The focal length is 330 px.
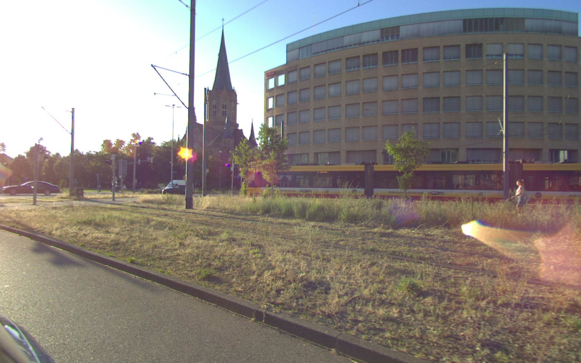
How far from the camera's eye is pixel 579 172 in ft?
80.1

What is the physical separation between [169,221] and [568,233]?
37.4 ft

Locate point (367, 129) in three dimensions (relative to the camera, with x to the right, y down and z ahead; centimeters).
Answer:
(1153, -754, 4917)

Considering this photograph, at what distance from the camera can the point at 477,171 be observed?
86.4ft

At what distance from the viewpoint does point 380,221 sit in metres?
10.7

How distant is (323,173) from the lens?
1223 inches

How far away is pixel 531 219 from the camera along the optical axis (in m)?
8.47

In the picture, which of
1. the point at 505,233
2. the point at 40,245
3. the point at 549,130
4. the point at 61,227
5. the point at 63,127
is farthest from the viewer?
the point at 549,130

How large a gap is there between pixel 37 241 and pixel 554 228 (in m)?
12.3

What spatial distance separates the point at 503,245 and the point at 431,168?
21438mm

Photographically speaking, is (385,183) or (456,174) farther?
(385,183)

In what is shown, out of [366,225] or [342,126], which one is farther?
[342,126]

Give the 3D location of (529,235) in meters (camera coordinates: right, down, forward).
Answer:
(5.75, 1.26, 8.00)

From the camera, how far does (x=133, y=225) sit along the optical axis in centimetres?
1046

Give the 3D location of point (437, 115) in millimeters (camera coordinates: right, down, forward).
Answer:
(20526, -8918, 45992)

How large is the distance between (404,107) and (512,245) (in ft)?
141

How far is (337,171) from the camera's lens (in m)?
30.5

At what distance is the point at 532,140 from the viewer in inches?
1766

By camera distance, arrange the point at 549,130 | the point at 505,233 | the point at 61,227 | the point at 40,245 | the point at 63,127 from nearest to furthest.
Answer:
the point at 40,245
the point at 505,233
the point at 61,227
the point at 63,127
the point at 549,130

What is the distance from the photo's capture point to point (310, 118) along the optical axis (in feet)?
176

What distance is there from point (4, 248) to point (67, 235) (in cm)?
125

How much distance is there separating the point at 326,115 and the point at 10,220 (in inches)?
1786

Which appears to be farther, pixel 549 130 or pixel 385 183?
pixel 549 130
